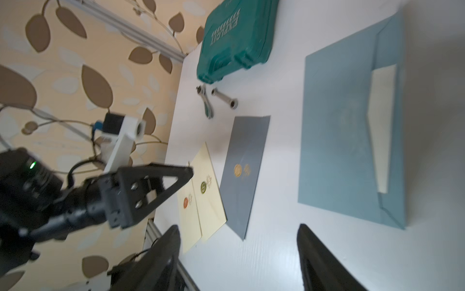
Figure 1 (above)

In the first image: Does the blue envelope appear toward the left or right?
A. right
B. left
A.
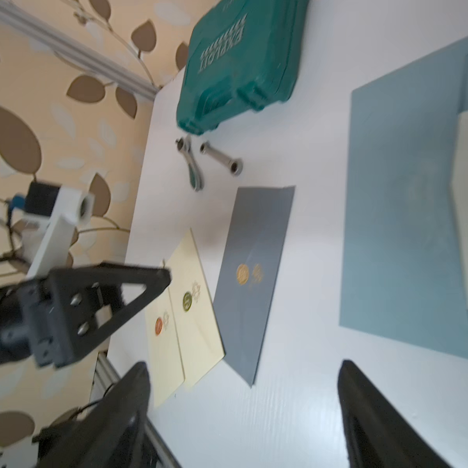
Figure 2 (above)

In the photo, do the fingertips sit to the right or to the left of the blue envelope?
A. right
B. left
B.
